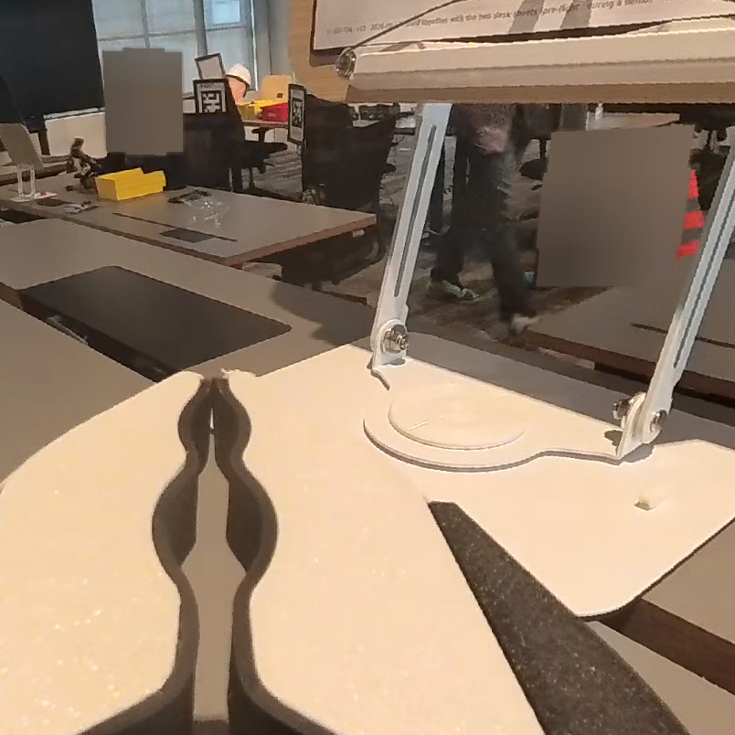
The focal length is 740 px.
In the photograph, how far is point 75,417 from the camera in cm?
37.7

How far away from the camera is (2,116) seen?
11.631 ft

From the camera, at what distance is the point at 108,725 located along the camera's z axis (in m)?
0.060

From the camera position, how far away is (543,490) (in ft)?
1.041

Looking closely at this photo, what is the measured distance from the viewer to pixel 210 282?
60.2 centimetres

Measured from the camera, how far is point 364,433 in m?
0.358

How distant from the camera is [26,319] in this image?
1.713 feet

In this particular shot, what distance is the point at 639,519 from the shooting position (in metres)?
0.300
